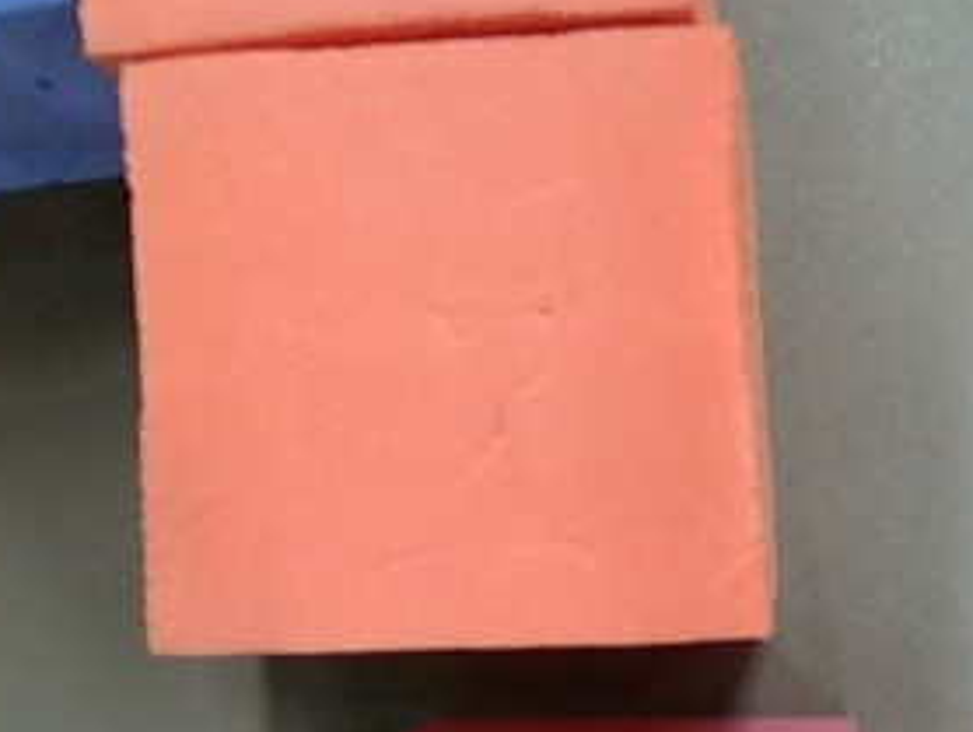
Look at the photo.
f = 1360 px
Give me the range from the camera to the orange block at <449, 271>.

13.0 centimeters

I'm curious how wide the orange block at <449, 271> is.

6.0 centimeters

